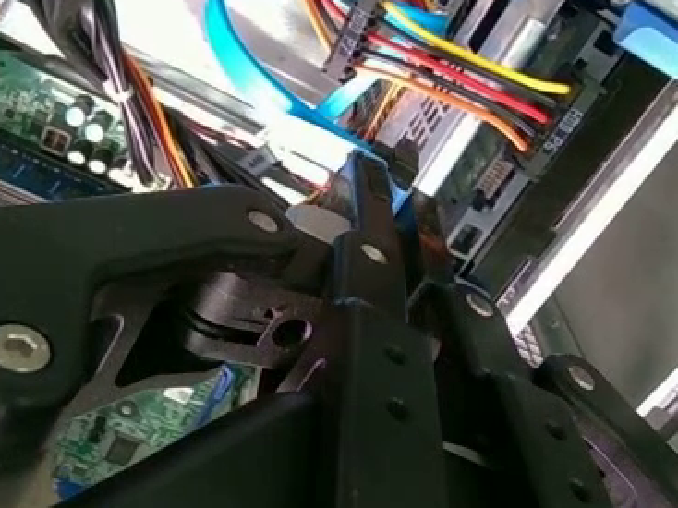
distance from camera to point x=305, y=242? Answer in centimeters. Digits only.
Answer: 12.0
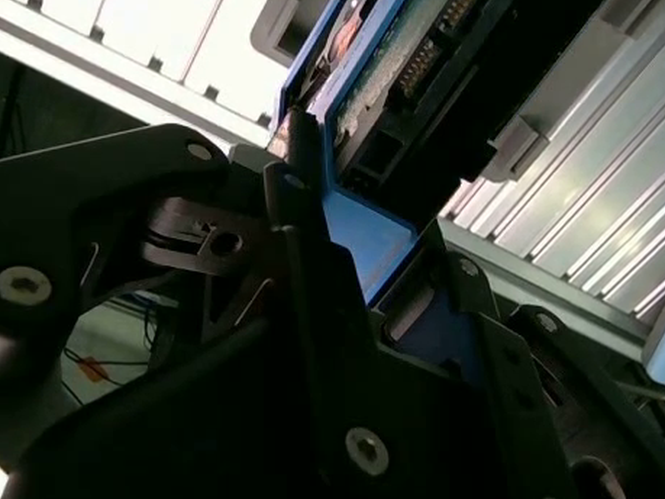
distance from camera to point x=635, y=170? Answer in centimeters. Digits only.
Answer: 42.2
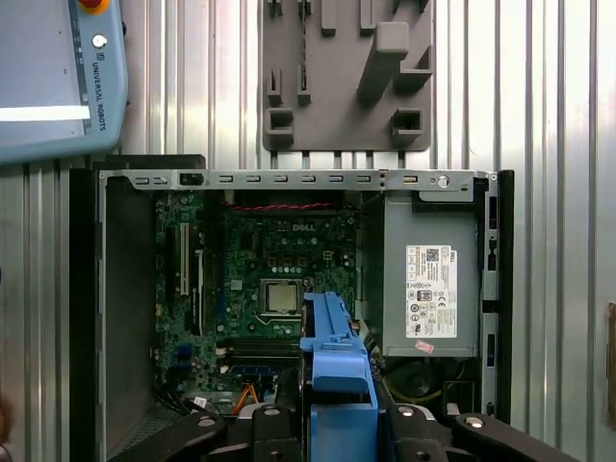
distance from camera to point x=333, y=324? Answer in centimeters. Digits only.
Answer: 17.2
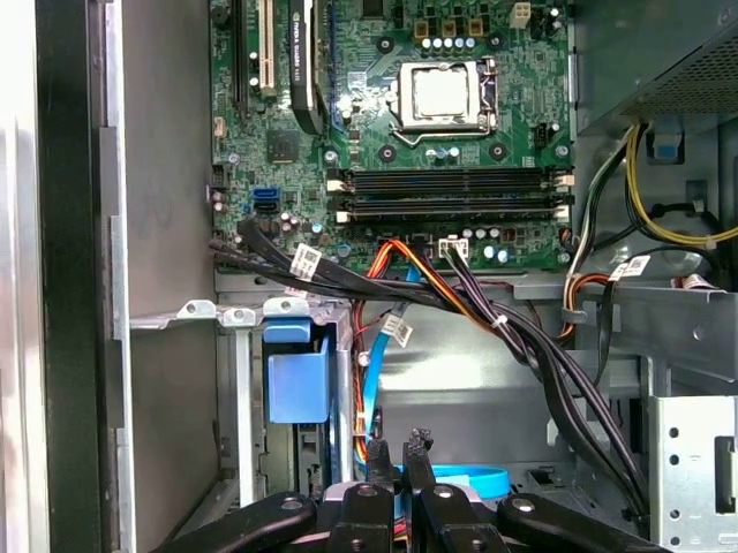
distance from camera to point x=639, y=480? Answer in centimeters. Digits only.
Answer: 19.9
